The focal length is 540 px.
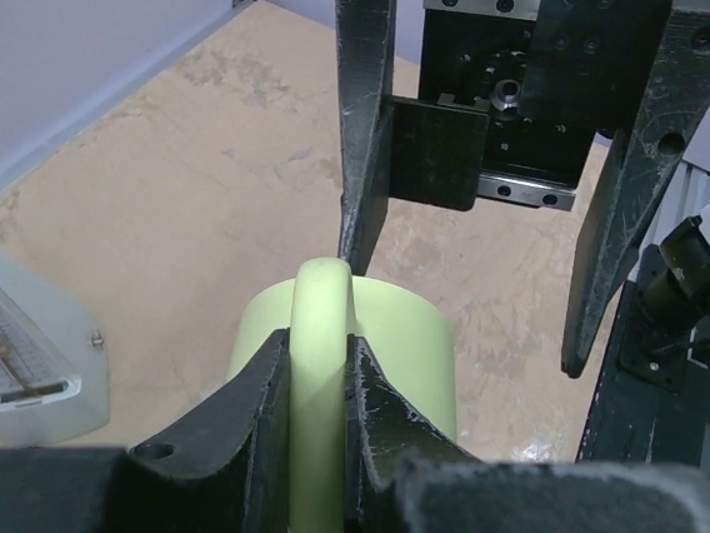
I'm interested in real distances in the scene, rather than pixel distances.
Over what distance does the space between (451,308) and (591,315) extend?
445mm

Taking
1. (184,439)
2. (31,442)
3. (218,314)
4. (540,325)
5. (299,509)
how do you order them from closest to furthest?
(184,439) < (299,509) < (31,442) < (218,314) < (540,325)

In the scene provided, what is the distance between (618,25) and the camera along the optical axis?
17.9 centimetres

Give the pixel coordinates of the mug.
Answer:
(360, 328)

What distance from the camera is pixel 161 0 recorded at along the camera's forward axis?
2.520 ft

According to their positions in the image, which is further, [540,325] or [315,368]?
[540,325]

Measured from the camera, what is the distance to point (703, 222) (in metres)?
0.532

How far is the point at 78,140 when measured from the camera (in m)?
0.686

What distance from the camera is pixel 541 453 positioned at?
0.534m

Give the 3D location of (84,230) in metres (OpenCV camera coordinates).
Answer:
(-0.311, -0.041, 0.610)

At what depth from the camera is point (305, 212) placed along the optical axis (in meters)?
0.667

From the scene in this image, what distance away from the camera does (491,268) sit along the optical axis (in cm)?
65.5

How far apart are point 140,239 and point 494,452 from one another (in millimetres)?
447

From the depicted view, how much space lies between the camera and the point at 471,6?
195 millimetres

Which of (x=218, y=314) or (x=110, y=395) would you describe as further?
(x=218, y=314)

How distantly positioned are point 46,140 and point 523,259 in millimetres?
625

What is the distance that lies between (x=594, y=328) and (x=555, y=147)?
8.9 centimetres

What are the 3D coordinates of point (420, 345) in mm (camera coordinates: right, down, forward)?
(20, 25, 168)
